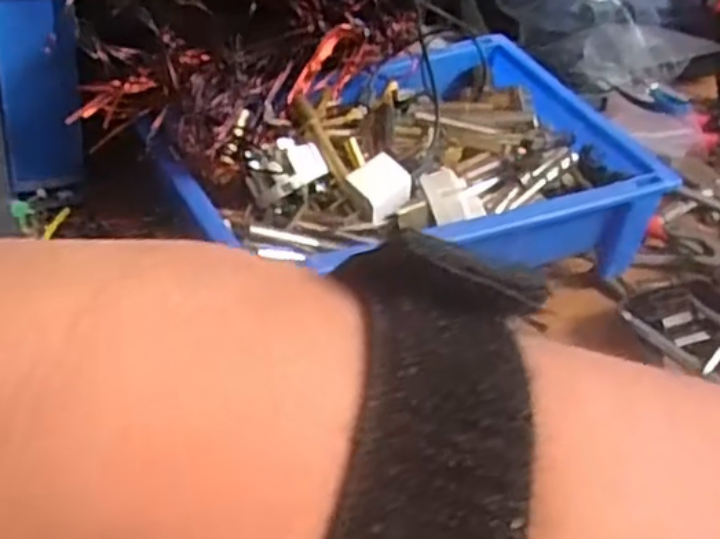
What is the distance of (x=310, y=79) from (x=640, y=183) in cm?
23.5

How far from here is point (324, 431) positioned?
93 mm

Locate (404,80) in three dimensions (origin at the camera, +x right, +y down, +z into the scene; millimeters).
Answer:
(33, -141, 654)

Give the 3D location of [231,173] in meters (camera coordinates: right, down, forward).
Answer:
(-0.080, -0.059, 0.545)

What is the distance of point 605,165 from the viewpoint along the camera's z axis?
61.7cm

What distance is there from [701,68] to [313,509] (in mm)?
902

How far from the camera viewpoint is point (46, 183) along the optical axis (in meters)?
0.61

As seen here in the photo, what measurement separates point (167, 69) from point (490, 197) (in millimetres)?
221

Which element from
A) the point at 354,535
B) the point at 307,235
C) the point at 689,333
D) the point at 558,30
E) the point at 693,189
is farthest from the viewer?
the point at 558,30

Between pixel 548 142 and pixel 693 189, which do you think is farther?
pixel 693 189

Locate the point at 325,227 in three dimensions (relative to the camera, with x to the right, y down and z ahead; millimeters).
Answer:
(-20, -25, 520)

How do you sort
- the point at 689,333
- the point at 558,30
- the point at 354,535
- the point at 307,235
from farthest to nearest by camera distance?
1. the point at 558,30
2. the point at 689,333
3. the point at 307,235
4. the point at 354,535

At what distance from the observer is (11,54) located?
1.853 feet

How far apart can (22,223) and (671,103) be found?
1.889 feet

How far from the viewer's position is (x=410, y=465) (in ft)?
0.31

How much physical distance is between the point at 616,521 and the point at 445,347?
0.089 ft

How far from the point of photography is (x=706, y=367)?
54.4cm

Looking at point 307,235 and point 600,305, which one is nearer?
point 307,235

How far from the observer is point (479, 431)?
0.10 meters

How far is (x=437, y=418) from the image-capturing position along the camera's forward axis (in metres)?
0.10

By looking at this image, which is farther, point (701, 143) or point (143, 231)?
point (701, 143)

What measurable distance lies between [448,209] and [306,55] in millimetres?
172

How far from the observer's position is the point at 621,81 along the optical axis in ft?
2.77
